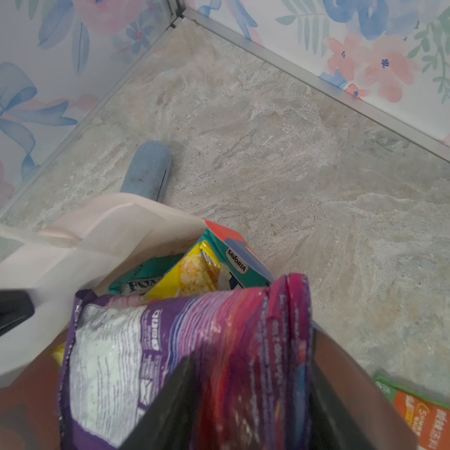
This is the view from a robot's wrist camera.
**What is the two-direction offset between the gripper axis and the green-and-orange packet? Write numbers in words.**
Twenty-three centimetres to the right; twenty-five centimetres down.

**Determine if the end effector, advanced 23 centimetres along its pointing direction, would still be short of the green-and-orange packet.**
No.

